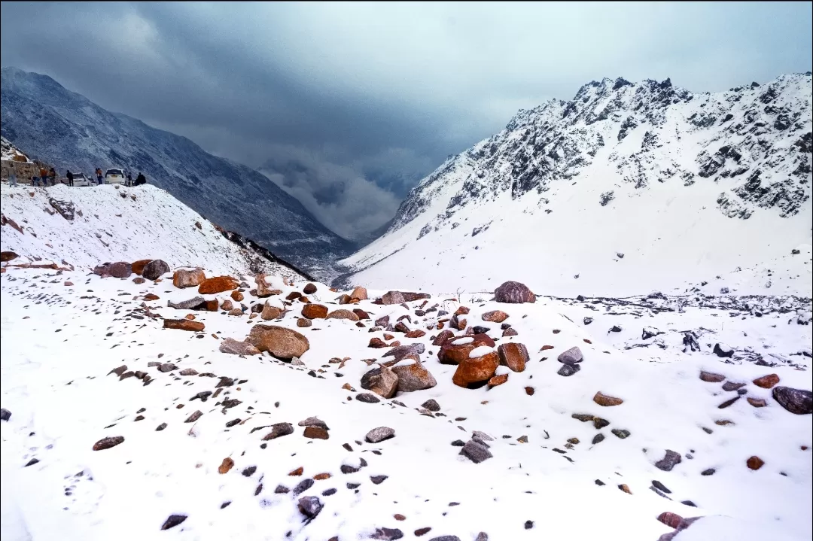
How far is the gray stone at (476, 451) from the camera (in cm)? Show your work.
Opposite edges: (467, 441), (492, 457)
Actual span ≈ 34.8 cm
Span in pixels = √((492 - 467)² + (457 - 441)²) = 30 px
Focal length ≈ 350 px
Distance = focal length · actual span / span in pixels = 350 · 34.8 / 30 = 406.0 cm
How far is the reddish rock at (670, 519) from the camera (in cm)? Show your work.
Opposite edges: (660, 513), (680, 524)
Actual span ≈ 20.4 cm
Span in pixels = √((680 - 660)² + (524 - 513)²) = 23 px
Distance = focal length · actual span / span in pixels = 350 · 20.4 / 23 = 310.4 cm
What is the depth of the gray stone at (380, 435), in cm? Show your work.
Opposite edges: (365, 440), (394, 429)
Actual span ≈ 40.0 cm
Span in pixels = √((394 - 365)² + (440 - 429)²) = 31 px
Distance = focal length · actual span / span in pixels = 350 · 40.0 / 31 = 451.6 cm
